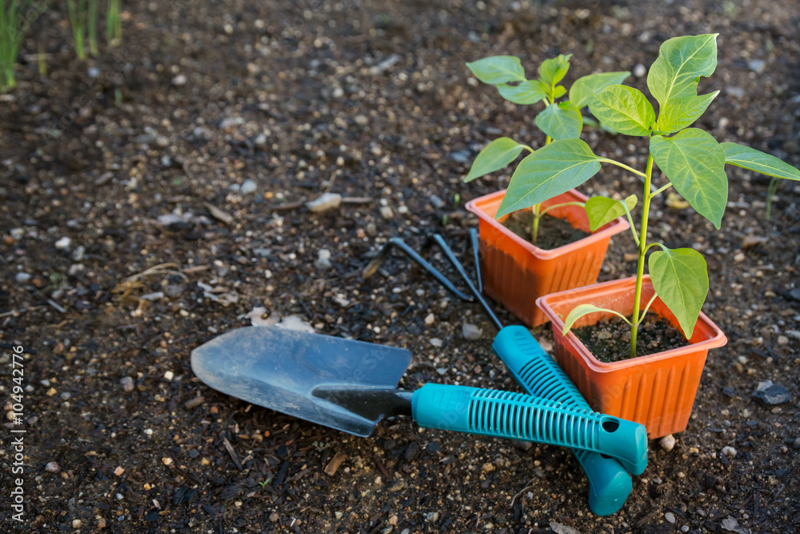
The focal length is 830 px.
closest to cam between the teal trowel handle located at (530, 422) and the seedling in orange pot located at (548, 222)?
the teal trowel handle
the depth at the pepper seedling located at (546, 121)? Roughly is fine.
502 millimeters
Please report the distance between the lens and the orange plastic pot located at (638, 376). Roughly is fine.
481 millimeters
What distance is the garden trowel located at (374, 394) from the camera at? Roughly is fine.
521 millimeters
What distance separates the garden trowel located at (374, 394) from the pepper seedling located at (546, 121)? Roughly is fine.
199 millimeters
